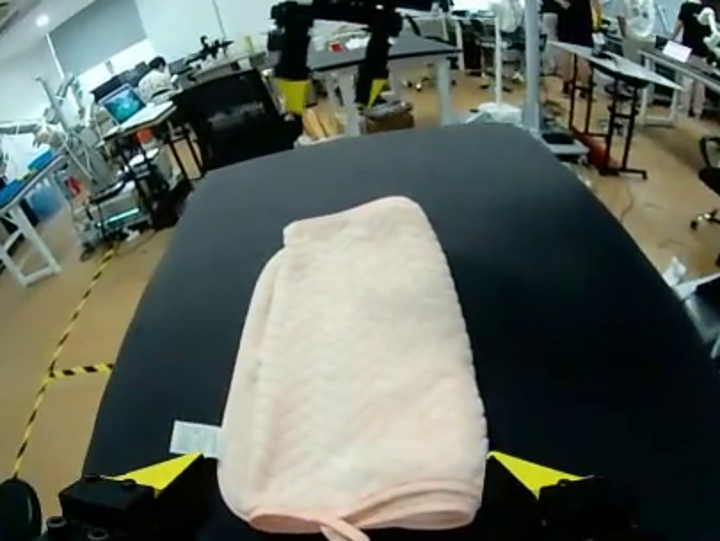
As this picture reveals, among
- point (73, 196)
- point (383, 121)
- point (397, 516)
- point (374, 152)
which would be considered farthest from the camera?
point (73, 196)

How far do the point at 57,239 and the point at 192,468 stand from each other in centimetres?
355.3

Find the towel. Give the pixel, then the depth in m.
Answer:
[361,365], 0.293 m

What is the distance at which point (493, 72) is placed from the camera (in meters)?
3.499

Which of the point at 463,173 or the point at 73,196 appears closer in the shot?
the point at 463,173

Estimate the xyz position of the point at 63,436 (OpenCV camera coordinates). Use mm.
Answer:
(-1236, 652, 1089)

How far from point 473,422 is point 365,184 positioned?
0.426 meters

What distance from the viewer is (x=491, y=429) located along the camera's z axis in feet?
0.869

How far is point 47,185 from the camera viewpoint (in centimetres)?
280.9

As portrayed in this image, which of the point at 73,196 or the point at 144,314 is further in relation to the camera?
the point at 73,196

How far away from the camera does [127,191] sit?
2.015 m

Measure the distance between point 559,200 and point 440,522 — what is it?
0.459 meters

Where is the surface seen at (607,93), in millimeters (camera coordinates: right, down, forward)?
(2105, -1581, 2460)

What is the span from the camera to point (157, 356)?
0.371 meters

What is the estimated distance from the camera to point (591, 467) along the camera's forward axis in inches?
8.79

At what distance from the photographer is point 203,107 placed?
4.929ft

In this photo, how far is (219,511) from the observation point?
0.780ft

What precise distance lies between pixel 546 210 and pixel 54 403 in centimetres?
193.8
